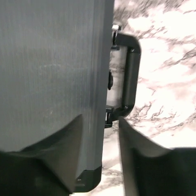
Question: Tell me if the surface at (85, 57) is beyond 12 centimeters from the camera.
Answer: Yes

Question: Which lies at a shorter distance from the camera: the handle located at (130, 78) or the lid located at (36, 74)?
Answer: The lid

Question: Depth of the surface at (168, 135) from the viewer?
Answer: About 31.7 centimeters

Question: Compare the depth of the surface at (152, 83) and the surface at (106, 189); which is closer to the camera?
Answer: The surface at (152, 83)

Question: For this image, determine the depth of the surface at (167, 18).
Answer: About 25.4 centimeters

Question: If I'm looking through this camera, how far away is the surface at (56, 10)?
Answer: About 15.8 centimeters

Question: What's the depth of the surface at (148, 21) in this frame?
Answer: About 25.5 centimeters

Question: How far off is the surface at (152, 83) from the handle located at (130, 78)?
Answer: About 5.5 centimeters

